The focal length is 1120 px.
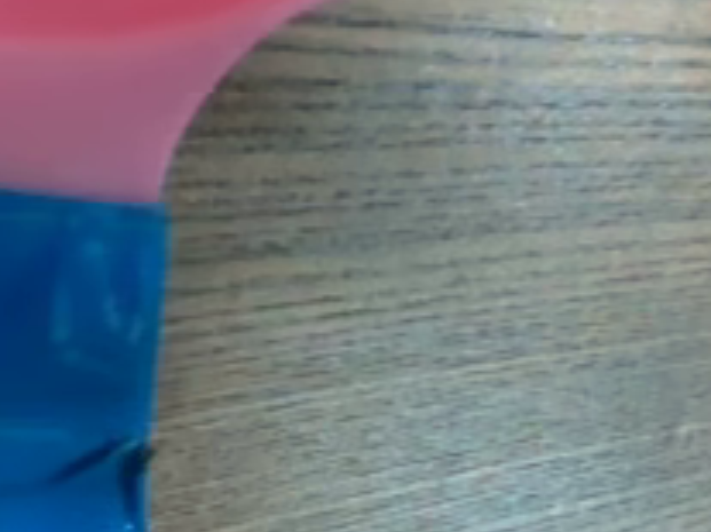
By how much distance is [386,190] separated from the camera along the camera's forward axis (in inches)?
4.57

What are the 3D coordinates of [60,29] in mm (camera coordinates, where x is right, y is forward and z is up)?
(-17, 61, 13)

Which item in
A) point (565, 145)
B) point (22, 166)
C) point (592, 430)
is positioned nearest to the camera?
point (22, 166)

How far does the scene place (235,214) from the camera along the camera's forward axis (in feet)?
0.354

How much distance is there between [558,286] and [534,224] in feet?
0.033

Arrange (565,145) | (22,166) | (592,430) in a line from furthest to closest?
(592,430) > (565,145) > (22,166)

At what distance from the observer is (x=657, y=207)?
0.455 ft

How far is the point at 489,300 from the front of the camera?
130 millimetres

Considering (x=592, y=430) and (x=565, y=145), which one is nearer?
(x=565, y=145)

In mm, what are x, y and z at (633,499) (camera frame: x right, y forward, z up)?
(39, 160, -32)

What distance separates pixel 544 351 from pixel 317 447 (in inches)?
1.25

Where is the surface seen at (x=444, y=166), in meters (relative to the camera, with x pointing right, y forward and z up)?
(0.009, 0.119, 0.011)

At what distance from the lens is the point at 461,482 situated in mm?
140

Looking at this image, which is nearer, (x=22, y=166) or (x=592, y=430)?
(x=22, y=166)

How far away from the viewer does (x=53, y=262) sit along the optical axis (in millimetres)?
73

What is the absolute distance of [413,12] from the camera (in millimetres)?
109

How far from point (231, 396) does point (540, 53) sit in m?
0.049

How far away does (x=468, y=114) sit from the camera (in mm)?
118

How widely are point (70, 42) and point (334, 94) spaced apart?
4.9 cm

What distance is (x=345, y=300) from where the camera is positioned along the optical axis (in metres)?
0.119

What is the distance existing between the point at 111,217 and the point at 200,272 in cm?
3.5

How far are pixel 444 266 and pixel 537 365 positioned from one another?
2.2 centimetres
